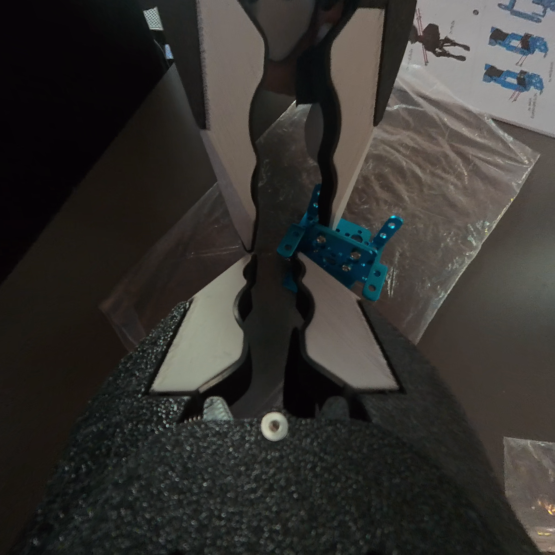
closest to lens, the plastic bag seen at (435, 180) or the bracket seen at (345, 255): The bracket.
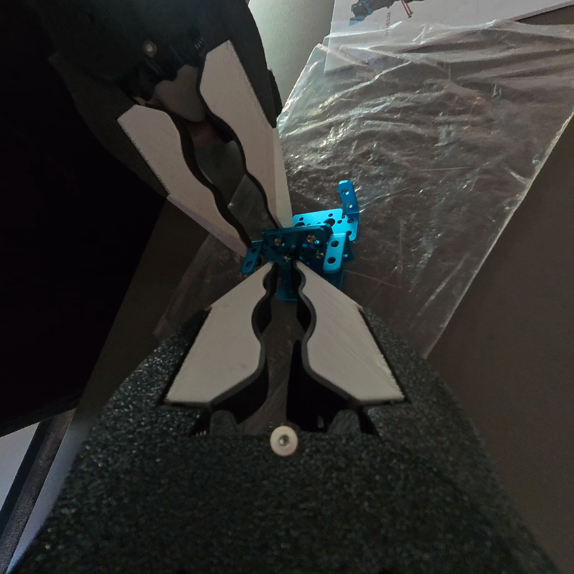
closest to lens, the spot at (348, 357) or the dark table seen at (497, 341): The spot at (348, 357).
